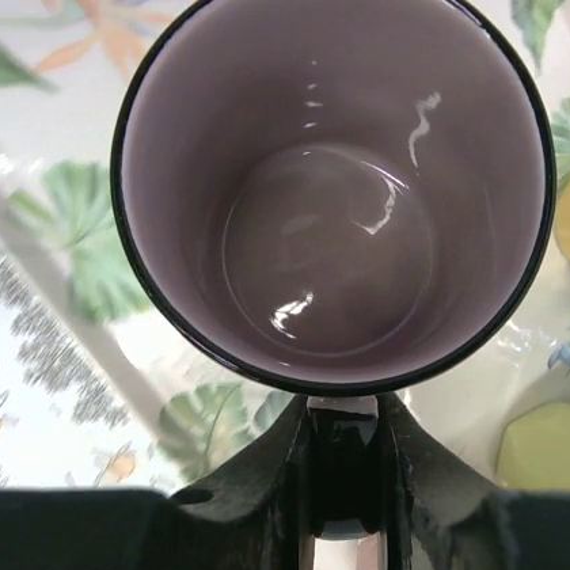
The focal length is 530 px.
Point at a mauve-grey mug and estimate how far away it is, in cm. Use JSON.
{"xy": [334, 173], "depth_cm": 17.9}
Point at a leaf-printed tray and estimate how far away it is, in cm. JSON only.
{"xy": [21, 80], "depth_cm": 21.6}
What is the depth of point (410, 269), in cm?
17.9
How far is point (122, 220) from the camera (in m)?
0.099
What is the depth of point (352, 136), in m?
0.160
